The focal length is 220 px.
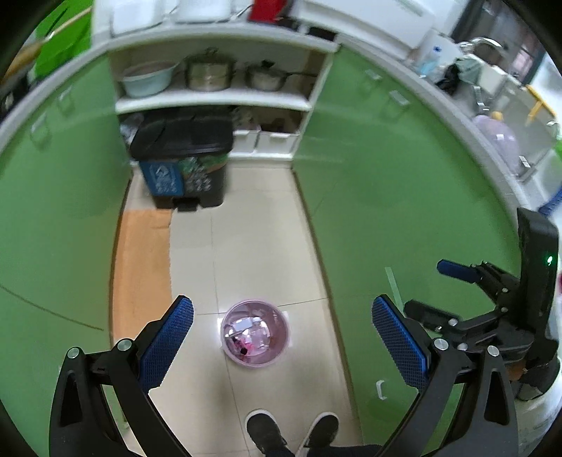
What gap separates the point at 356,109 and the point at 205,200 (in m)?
0.734

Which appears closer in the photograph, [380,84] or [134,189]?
[380,84]

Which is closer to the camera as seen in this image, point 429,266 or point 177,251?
point 429,266

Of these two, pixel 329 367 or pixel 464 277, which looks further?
pixel 329 367

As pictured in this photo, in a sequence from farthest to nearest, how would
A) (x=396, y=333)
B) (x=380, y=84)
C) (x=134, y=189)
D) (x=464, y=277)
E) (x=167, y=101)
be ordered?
(x=134, y=189) > (x=167, y=101) > (x=380, y=84) > (x=464, y=277) > (x=396, y=333)

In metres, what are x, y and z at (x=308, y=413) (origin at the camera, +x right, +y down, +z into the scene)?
(0.099, 0.687, 0.641)

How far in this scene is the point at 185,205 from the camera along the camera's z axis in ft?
3.057

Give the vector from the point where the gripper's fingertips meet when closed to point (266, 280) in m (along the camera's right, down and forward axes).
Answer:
(-0.070, 0.138, 0.757)

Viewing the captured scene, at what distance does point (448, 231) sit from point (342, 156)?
477 mm

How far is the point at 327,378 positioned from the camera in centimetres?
73.1

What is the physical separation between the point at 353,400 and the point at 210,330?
65.6cm

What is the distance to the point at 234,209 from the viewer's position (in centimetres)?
101.5

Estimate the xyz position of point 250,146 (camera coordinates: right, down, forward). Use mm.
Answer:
(-173, -486, 1057)

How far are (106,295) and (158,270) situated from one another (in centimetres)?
26.1

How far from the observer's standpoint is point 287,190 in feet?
3.792

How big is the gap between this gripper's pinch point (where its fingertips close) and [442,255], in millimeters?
411

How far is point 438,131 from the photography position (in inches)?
12.78

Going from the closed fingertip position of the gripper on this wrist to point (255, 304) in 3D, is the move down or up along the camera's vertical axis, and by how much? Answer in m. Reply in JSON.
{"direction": "down", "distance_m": 0.177}

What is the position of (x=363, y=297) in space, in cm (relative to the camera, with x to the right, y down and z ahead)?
(26.1, 19.2, 65.5)

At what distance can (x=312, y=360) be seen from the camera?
2.490 ft

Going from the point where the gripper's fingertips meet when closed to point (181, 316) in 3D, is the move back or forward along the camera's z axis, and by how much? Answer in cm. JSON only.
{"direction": "back", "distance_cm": 3.5}

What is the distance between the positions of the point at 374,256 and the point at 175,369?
2.612 feet

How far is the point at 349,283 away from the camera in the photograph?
73.2 centimetres

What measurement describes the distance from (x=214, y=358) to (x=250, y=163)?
3.246 ft

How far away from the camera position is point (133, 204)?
88.8 cm

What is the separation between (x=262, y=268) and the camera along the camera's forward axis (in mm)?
907

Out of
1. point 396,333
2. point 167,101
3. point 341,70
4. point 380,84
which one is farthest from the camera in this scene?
point 167,101
